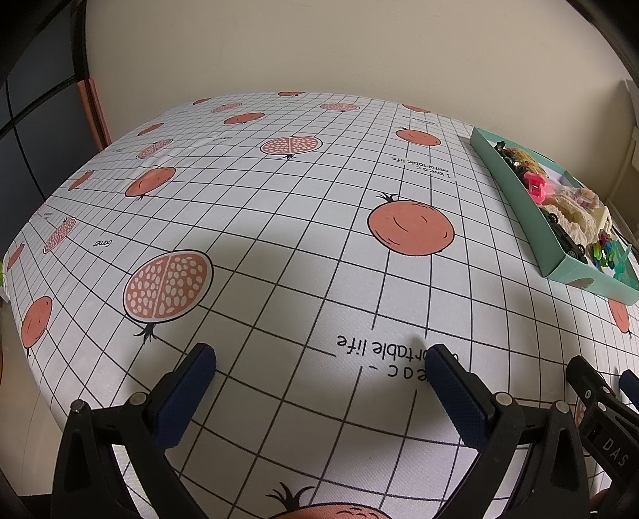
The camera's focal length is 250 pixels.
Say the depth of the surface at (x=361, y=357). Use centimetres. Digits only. 11.2
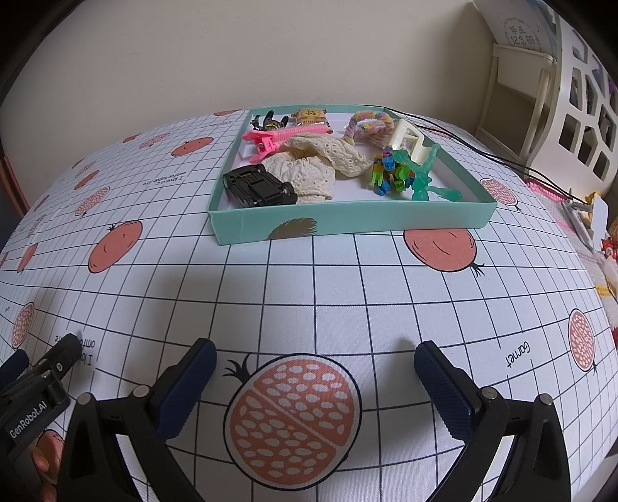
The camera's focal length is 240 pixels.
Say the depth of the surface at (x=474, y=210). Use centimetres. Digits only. 15.5
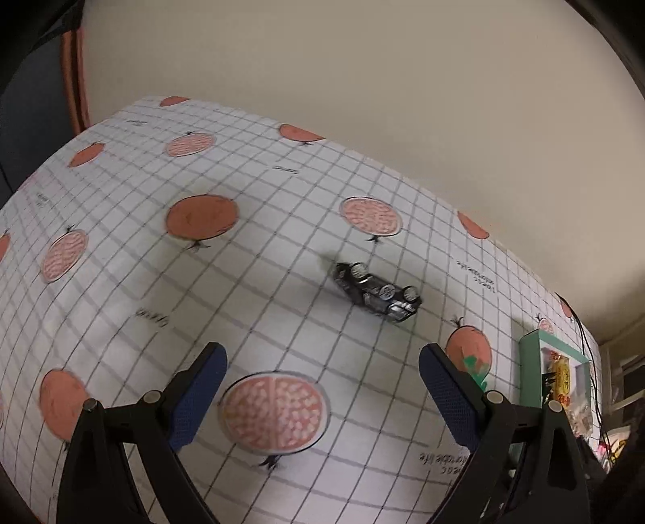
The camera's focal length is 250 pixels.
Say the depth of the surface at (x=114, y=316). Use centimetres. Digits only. 14.1
